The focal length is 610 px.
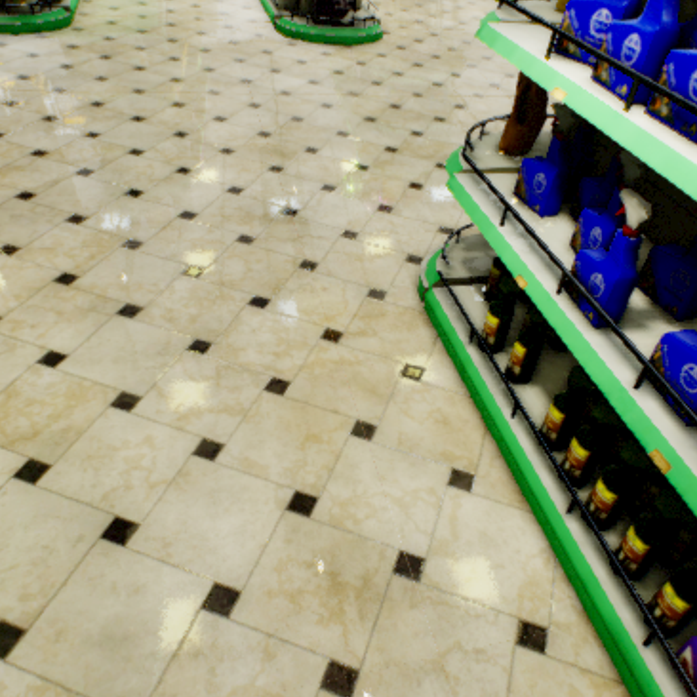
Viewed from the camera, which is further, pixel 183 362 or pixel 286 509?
pixel 183 362

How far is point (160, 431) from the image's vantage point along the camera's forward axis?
242 cm

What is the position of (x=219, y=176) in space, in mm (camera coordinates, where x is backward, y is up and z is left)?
(-4188, 1159, 870)

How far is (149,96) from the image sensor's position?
5.23 meters

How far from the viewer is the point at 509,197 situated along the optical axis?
258cm

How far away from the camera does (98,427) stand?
2406 millimetres

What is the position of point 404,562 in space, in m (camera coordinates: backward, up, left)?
(-2.05, -0.73, -0.19)

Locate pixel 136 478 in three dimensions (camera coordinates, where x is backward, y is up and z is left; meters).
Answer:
(-2.23, -0.48, 0.78)

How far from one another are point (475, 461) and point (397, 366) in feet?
2.03

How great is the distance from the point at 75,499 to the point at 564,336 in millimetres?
1760

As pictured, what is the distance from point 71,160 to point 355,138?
82.3 inches

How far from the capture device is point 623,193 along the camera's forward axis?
177 centimetres

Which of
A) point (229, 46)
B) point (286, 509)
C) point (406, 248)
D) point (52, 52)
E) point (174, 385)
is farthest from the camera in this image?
point (229, 46)

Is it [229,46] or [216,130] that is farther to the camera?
[229,46]

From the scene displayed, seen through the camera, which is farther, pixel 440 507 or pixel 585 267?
pixel 440 507

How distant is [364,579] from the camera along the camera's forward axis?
199 cm

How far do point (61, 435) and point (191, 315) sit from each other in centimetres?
88

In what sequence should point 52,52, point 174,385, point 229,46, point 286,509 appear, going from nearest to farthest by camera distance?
point 286,509
point 174,385
point 52,52
point 229,46

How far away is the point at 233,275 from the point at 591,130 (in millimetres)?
1860

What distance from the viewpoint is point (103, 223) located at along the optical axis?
3590 mm

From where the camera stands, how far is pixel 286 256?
137 inches

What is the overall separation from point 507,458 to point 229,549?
1129 mm

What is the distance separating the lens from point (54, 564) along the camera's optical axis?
1.95 metres
